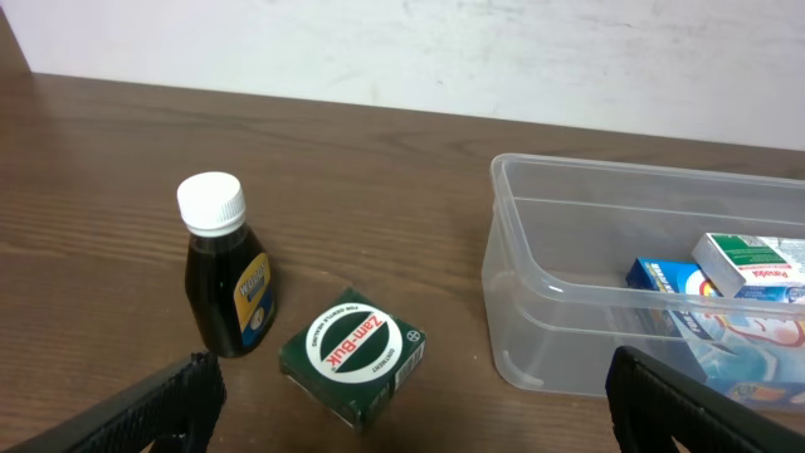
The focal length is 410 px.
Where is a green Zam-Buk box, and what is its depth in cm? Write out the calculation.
Position in the image: (350, 357)
Edges: (317, 397), (384, 312)
Apparent size = √((384 - 317)² + (397 - 312)²) = 108 px
True size ≈ 6.2 cm
Depth = focal length × true size / apparent size = 410 × 6.2 / 108 = 23.5 cm
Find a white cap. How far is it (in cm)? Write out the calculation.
Position in the image: (208, 193)
Edges: (180, 211), (242, 198)
Apparent size = √((242 - 180)² + (211 - 198)²) = 63 px
True size ≈ 2.9 cm
Depth = focal length × true size / apparent size = 410 × 2.9 / 63 = 18.9 cm
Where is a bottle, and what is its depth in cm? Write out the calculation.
Position in the image: (228, 271)
Edges: (185, 271), (267, 255)
Apparent size = √((267 - 185)² + (271 - 255)²) = 84 px
True size ≈ 4.4 cm
Depth = focal length × true size / apparent size = 410 × 4.4 / 84 = 21.5 cm
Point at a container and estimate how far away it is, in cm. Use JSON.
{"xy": [591, 214], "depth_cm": 31.0}
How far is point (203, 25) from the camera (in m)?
0.530
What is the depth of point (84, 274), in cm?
29.4
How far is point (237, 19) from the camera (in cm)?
52.3
